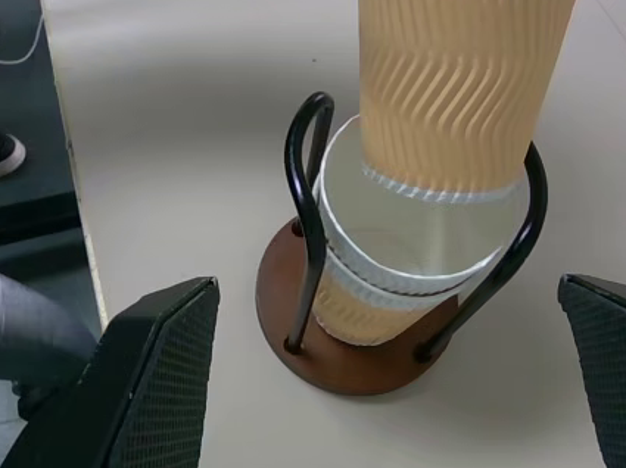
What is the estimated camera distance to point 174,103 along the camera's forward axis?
1.169 feet

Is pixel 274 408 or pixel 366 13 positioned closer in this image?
pixel 366 13

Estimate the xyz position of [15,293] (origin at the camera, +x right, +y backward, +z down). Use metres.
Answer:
(-0.271, -0.535, 0.054)

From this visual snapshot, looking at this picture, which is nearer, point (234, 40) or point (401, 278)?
point (401, 278)

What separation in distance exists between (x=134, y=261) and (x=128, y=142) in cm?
7.7

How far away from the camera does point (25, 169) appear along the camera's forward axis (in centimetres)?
122.4

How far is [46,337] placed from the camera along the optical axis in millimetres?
577

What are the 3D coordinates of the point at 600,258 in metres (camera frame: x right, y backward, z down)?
(0.169, -0.337, 0.014)

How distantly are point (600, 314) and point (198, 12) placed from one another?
0.365 metres

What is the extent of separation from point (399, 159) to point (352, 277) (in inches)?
1.91

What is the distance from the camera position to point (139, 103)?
354 millimetres

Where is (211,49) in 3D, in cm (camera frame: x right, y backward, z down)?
(-6.6, -38.0, -12.0)

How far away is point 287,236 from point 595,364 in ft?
0.751

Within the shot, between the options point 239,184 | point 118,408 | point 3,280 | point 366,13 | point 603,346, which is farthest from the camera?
point 3,280

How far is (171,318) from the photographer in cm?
8.2

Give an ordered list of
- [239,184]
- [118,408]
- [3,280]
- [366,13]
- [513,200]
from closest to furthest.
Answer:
[118,408] → [366,13] → [513,200] → [239,184] → [3,280]

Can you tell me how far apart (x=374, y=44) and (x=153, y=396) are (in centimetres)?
11.9

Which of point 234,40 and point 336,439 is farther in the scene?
point 234,40

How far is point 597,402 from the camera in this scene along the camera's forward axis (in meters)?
0.091

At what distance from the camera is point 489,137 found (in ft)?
0.537

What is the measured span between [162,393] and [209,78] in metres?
0.320

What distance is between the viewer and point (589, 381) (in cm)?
9.4

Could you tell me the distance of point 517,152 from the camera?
172 mm
